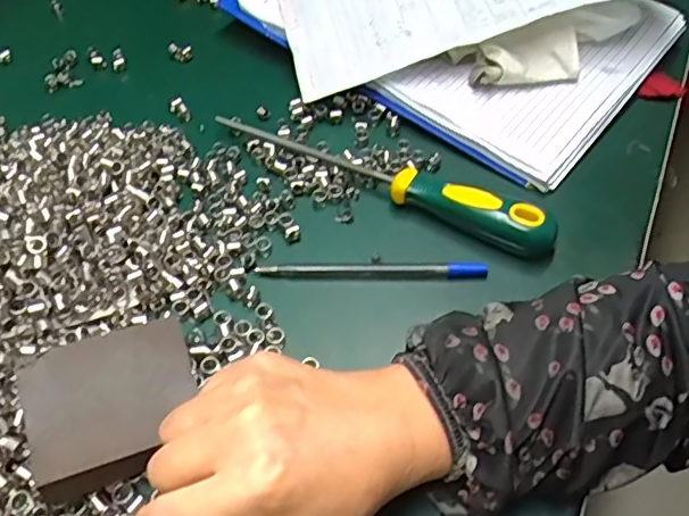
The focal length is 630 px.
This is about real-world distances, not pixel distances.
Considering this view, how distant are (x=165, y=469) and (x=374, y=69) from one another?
0.324 m

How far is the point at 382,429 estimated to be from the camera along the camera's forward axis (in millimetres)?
261

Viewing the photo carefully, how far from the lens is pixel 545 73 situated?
18.62 inches

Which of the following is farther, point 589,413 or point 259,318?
point 259,318

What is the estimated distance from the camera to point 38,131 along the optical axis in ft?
1.569

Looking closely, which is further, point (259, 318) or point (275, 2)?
point (275, 2)

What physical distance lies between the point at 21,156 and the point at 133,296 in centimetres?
14.3

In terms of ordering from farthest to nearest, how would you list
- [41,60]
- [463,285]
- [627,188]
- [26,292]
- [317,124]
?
[41,60], [317,124], [627,188], [463,285], [26,292]

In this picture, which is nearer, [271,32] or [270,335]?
[270,335]

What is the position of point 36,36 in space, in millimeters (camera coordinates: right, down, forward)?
(-277, -199, 572)

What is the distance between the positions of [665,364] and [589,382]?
37 millimetres

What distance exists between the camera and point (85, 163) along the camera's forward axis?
0.426 meters

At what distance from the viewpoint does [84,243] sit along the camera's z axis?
0.375 m

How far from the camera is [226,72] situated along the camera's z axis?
52.2 cm

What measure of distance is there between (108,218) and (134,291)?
5.3cm

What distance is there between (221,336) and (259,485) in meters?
0.145

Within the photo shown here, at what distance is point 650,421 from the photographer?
28.3 cm

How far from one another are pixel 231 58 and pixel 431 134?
0.188 meters

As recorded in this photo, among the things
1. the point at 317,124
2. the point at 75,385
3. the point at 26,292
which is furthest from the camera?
the point at 317,124

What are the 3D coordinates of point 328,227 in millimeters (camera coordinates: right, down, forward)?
(-11, -20, 419)

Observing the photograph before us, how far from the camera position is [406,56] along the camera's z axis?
46.4 cm

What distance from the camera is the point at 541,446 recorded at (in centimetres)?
28.2

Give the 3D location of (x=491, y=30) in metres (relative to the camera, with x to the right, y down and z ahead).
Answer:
(0.108, -0.168, 0.467)
